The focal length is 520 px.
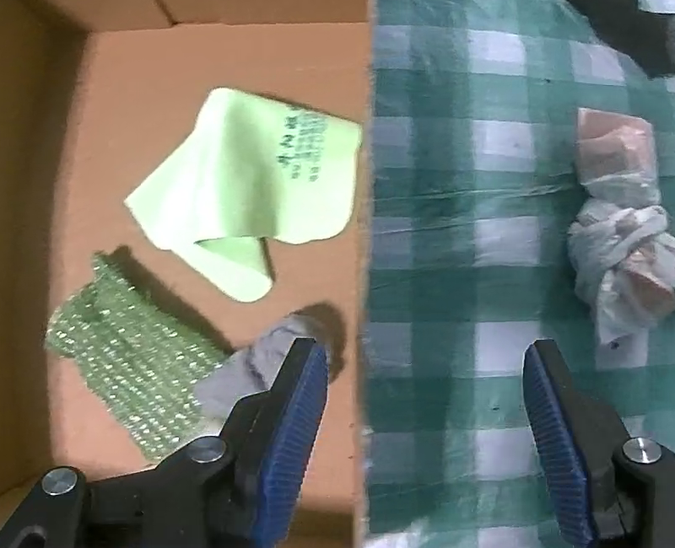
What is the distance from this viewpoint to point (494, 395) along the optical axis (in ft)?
0.883

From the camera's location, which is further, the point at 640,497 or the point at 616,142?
the point at 616,142

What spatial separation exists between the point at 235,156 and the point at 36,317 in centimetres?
16.9

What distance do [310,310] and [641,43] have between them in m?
0.255

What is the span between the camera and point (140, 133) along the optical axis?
0.946 feet

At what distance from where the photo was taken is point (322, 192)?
0.276 m

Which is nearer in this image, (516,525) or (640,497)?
(640,497)

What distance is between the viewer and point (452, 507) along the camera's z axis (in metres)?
0.266

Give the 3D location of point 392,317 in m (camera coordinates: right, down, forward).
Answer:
(0.029, 0.023, 0.275)

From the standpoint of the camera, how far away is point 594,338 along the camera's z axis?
26.7cm

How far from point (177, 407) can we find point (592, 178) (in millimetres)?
255

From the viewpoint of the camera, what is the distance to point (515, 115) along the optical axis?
0.910ft

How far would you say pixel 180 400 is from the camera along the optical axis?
26.5 cm

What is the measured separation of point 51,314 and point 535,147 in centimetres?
30.9

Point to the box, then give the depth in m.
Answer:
[3,155], 0.266 m

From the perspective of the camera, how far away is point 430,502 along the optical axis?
0.877 ft

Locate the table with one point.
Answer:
[467, 172]

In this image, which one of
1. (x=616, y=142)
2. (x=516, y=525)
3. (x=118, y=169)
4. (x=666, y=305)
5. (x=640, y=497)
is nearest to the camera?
(x=640, y=497)

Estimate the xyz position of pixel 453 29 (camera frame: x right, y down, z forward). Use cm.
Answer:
(6.7, -14.8, 28.2)
